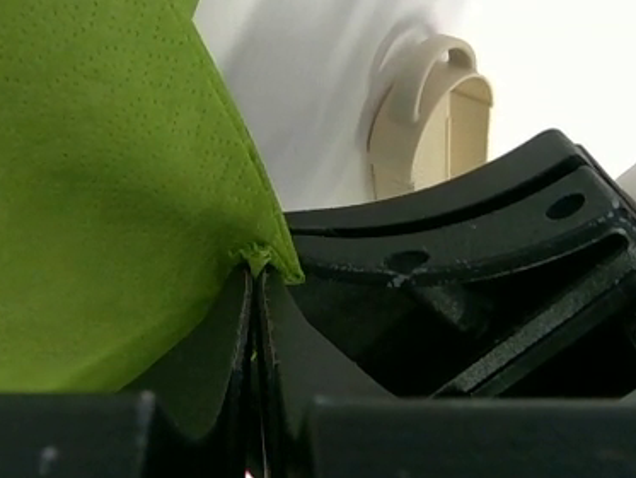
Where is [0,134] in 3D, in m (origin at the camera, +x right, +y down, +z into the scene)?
(-0.060, -0.020, 0.122)

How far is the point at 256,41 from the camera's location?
0.178m

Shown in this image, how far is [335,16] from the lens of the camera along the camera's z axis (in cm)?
19.6

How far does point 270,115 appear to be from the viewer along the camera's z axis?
196 millimetres

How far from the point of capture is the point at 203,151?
13.4cm

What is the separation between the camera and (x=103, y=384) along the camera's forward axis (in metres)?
0.153

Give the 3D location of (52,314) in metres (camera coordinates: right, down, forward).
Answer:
(-0.058, 0.017, 0.143)

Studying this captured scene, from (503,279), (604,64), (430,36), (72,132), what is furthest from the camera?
(604,64)

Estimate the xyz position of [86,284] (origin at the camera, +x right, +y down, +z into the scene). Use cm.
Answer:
(-5.0, 1.0, 14.2)

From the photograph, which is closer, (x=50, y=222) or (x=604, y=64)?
(x=50, y=222)

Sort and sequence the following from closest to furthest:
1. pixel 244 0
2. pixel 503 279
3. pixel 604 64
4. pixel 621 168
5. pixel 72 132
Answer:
pixel 72 132, pixel 503 279, pixel 244 0, pixel 604 64, pixel 621 168

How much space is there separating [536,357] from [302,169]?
0.104 m

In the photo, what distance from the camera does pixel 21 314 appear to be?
0.141 m

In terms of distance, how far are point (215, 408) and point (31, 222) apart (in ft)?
0.251

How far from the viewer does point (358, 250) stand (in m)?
0.153

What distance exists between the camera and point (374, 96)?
22.9cm

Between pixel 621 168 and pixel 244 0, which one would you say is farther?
pixel 621 168

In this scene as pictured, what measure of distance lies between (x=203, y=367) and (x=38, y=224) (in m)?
0.062

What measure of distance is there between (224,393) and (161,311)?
0.232 ft

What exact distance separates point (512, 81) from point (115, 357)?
0.222 meters

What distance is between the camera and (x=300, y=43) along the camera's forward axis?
0.625ft

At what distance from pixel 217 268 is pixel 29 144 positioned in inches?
1.88

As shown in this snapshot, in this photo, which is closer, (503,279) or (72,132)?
(72,132)
